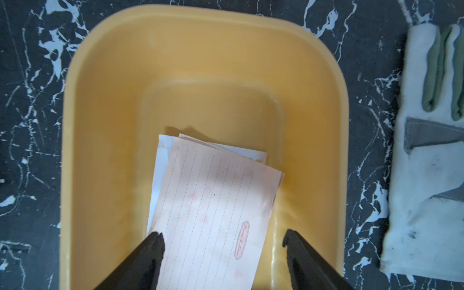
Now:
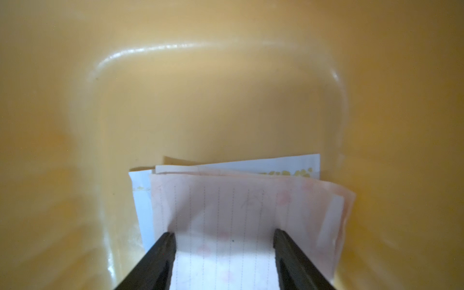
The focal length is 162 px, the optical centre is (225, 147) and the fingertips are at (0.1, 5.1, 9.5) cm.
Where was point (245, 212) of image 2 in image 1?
[225, 176]
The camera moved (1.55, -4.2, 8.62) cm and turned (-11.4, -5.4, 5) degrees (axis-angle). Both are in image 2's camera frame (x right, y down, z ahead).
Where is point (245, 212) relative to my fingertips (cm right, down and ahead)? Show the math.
Same point in image 1: (225, 176)
Lens distortion: small
Without the rotation = (225, 176) rotated by (11.4, 5.4, -5) degrees = (241, 143)
Shift in y = 143 − 212 = -69 px
Pixels from centre = 143 − 147 = -4 px
Depth = (focal length × move down − pixels from centre × move ahead) ÷ shift = (162 × (-4.2) − (-4) × 8.62) ÷ (-69) = (-680.4 − (-34.48)) ÷ (-69) = -645.92 ÷ (-69) = 9.4 cm
Right of the camera ≈ 1.2 cm
Down from the camera ≈ 3.5 cm
From the fingertips = (right, down, depth) − fingertips = (1.2, 3.5, 9.4) − (0.1, 5.1, 9.5) = (1.1, -1.6, -0.1) cm
If I closed now, would that point be between the fingertips? maybe
